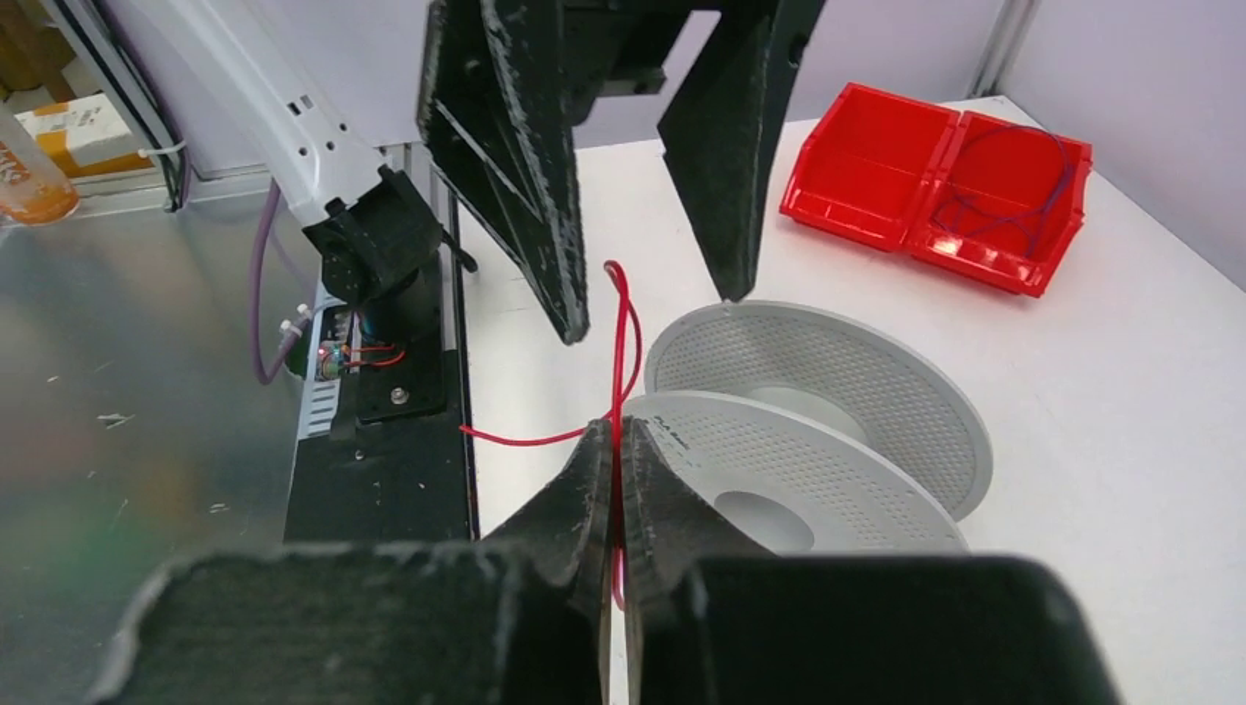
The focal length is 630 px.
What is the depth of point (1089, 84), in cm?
71.3
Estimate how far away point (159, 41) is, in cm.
63.0
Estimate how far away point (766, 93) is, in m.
0.187
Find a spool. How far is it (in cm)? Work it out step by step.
Pixel: (785, 356)
Edges: (673, 324), (991, 455)
Span in pixels = sqrt((991 - 673)**2 + (455 - 324)**2) = 344 px
Actual span ~ 17.1 cm
Distance = focal length * actual span / span in pixels = 630 * 17.1 / 344 = 31.3 cm
